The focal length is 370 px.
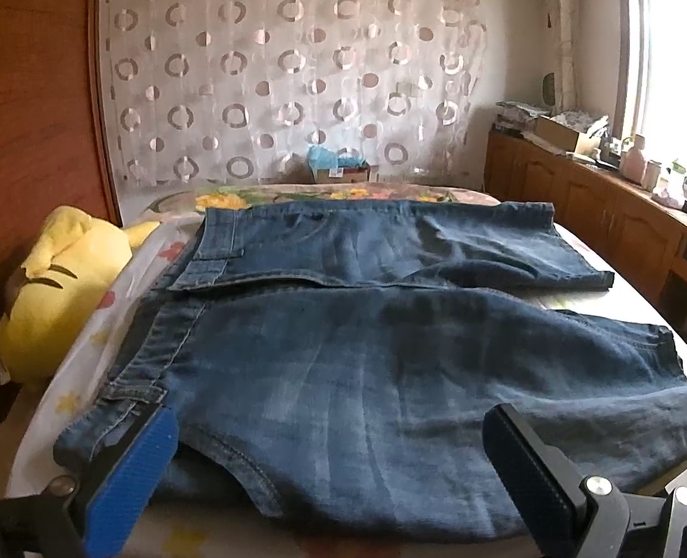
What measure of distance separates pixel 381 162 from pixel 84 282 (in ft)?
6.219

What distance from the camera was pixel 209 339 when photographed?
25.0 centimetres

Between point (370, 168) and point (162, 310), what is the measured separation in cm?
181.2

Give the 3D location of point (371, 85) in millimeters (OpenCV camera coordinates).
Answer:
(169, -1121, 1908)

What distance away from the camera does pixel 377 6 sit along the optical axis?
164.2cm

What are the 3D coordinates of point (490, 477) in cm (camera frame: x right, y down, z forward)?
(8.6, 11.3, 17.6)

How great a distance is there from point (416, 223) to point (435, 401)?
328 mm

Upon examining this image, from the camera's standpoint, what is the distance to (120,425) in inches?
7.05

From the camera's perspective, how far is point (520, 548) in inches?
5.69

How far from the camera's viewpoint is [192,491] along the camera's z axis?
0.514 ft

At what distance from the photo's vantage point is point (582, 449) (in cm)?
18.1

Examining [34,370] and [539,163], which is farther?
[539,163]

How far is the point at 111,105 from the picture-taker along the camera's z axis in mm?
1641

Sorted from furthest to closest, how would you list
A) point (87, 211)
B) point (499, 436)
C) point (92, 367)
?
point (87, 211), point (92, 367), point (499, 436)

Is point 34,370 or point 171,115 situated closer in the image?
point 34,370

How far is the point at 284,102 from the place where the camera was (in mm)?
1881

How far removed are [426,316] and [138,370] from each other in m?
0.221

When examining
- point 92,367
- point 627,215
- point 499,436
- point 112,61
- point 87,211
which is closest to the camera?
point 499,436

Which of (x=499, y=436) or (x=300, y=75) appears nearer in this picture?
(x=499, y=436)

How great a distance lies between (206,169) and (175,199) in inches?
31.07

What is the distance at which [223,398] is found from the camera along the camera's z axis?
21.0 cm

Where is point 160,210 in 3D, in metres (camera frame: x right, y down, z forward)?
(-0.659, -0.258, 1.196)

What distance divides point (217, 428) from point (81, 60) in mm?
1222
